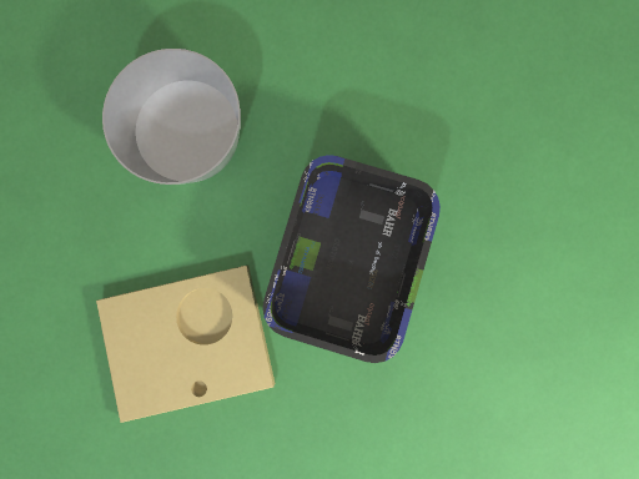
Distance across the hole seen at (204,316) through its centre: 1.7 inches
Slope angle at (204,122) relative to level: 0 deg
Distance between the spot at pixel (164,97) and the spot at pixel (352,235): 7.2 inches
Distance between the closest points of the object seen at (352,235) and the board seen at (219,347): 0.4 inches
